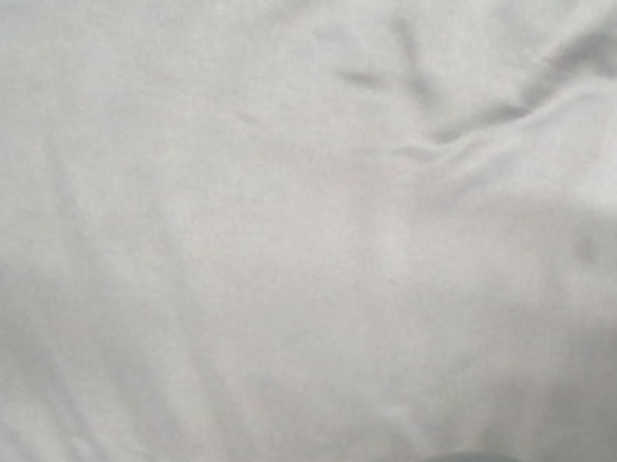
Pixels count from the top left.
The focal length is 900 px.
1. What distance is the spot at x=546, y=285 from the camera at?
Around 19.3 inches.
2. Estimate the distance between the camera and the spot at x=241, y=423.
Around 19.3 inches.
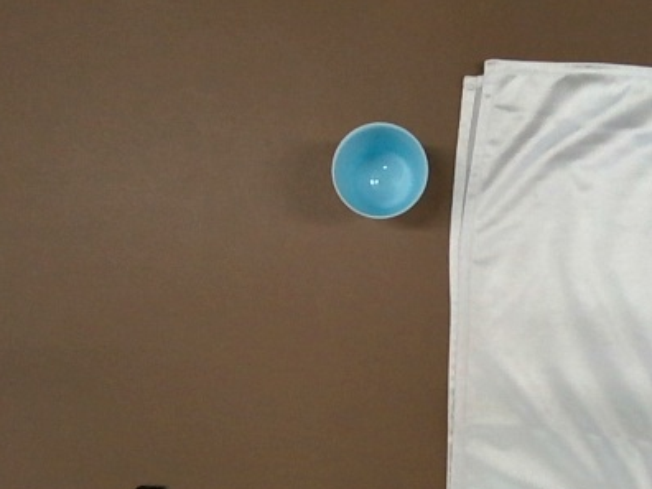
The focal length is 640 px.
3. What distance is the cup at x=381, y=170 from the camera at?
Around 23.0 inches.
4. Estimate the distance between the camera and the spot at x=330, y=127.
Around 23.7 inches.
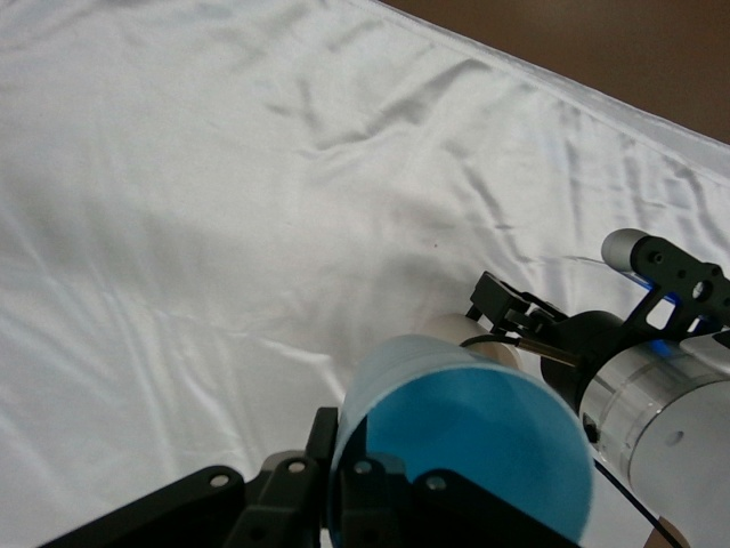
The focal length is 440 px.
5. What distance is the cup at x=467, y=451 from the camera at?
Around 7.8 inches.
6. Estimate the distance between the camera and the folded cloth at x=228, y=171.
Around 16.6 inches.
